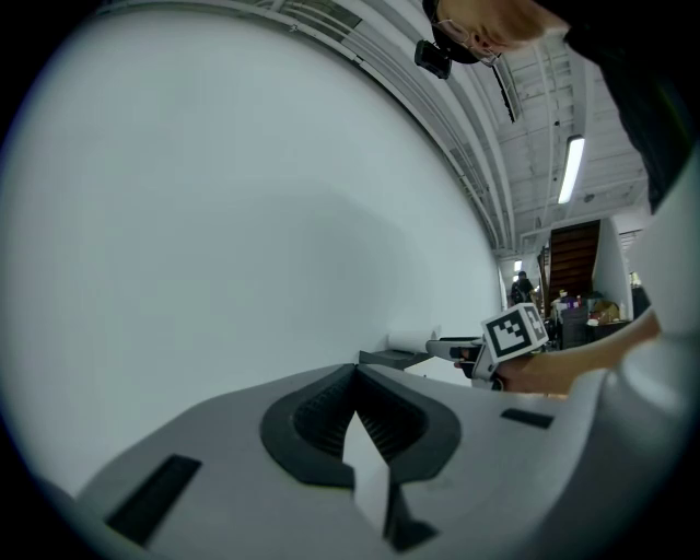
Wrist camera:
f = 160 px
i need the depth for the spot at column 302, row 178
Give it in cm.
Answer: 28.8 centimeters
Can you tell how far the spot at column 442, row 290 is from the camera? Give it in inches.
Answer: 24.4 inches
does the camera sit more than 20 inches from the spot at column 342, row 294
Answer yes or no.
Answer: no
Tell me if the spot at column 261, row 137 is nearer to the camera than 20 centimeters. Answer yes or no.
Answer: no
